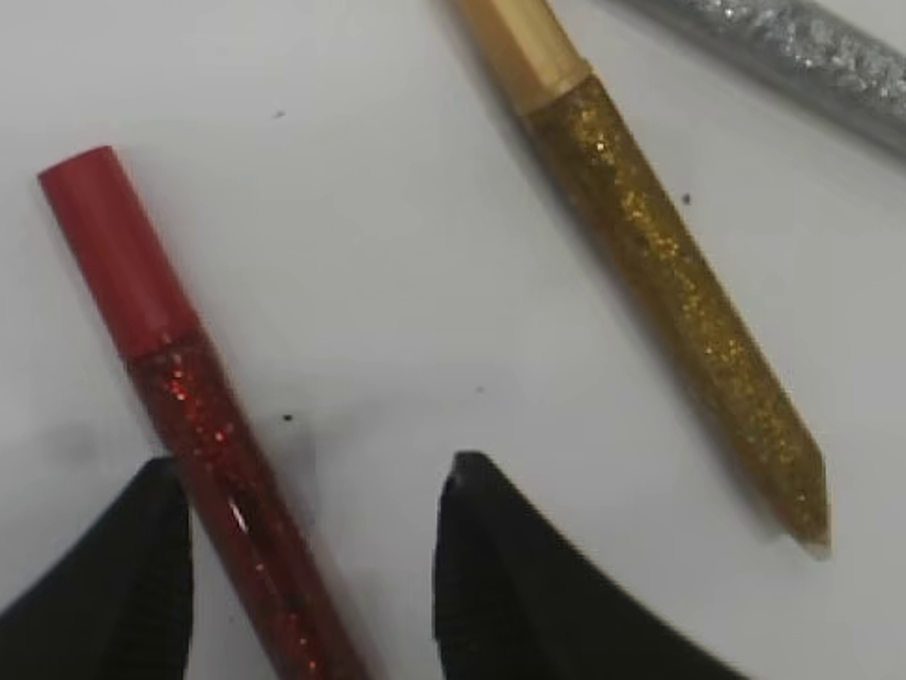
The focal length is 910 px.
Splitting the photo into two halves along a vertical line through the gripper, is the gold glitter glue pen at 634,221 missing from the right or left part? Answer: left
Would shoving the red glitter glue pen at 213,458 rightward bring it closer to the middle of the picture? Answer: yes
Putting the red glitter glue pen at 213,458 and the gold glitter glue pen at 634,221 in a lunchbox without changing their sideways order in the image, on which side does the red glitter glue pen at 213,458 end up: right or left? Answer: left
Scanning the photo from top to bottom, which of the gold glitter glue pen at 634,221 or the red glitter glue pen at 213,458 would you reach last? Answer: the red glitter glue pen
